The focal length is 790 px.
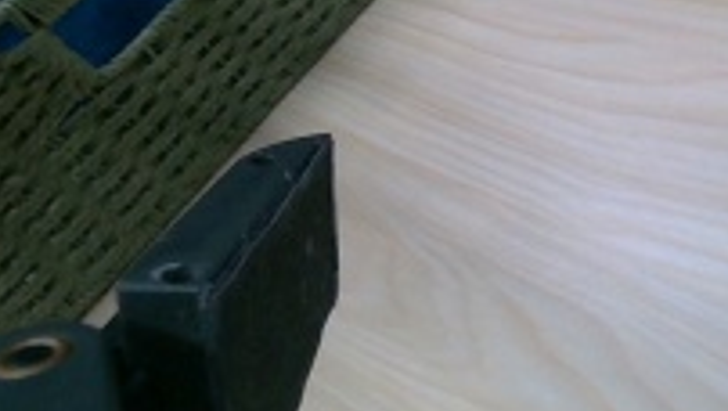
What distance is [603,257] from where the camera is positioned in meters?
0.256

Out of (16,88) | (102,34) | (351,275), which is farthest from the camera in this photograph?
(102,34)

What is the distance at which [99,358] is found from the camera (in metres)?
0.071

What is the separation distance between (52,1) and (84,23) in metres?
0.114

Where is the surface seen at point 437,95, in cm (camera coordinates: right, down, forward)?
(3.4, -4.9, 34.8)

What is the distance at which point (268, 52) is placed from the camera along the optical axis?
15.65 inches

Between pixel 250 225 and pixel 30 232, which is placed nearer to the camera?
pixel 250 225

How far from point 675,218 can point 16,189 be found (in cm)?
26.7

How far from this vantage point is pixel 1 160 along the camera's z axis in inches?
13.77

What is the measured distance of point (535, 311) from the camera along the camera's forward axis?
0.260m

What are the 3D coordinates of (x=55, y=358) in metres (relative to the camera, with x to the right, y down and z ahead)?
(-0.025, 0.012, 0.072)

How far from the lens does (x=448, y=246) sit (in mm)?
296

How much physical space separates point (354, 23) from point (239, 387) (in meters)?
0.360

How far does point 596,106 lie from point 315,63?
171mm

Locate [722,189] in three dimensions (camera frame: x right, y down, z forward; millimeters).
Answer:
(118, -5, 244)

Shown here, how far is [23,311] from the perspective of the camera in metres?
0.377

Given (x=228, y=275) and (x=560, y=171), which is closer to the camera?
(x=228, y=275)

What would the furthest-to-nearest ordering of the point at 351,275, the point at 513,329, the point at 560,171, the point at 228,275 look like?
the point at 351,275, the point at 560,171, the point at 513,329, the point at 228,275

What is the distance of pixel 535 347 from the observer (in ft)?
0.829

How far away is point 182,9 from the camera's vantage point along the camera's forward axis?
36.8 centimetres

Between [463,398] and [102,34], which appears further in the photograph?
[102,34]

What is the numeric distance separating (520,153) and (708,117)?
2.89 inches

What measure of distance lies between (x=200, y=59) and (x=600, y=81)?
18.9 cm
